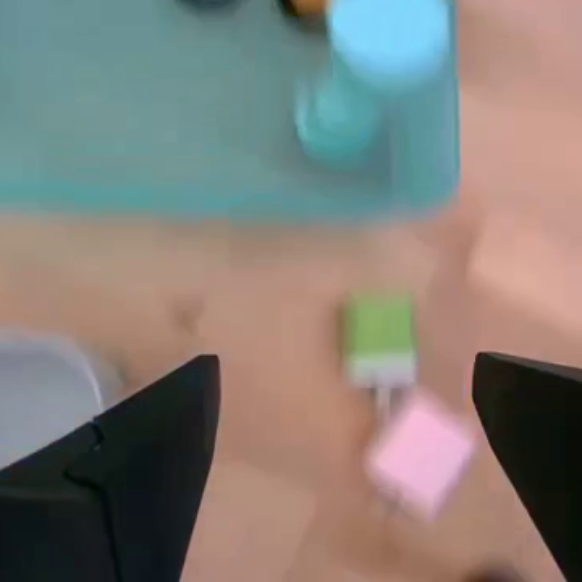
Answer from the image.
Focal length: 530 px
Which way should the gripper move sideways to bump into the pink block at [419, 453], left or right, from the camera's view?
right
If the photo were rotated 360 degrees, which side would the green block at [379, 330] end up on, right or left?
right
